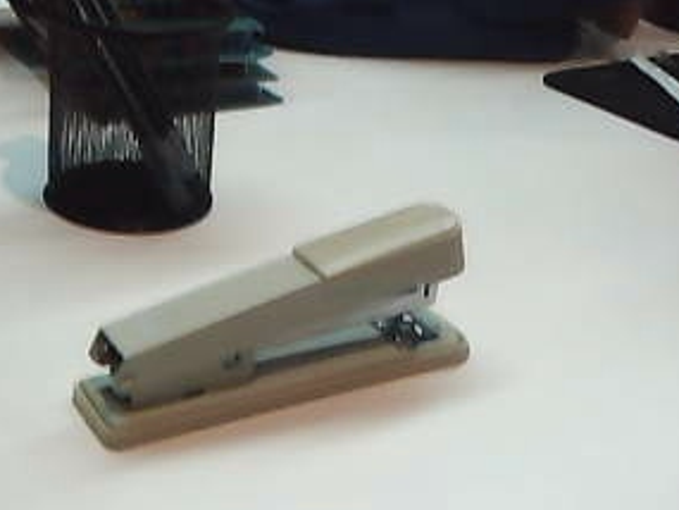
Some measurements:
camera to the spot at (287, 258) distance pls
398mm
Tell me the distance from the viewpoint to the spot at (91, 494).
336mm
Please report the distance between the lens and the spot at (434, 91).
737mm
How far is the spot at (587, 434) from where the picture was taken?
401mm
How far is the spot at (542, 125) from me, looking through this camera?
701mm
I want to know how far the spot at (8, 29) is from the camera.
751mm
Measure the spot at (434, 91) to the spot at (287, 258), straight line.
366mm
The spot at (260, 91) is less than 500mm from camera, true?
no
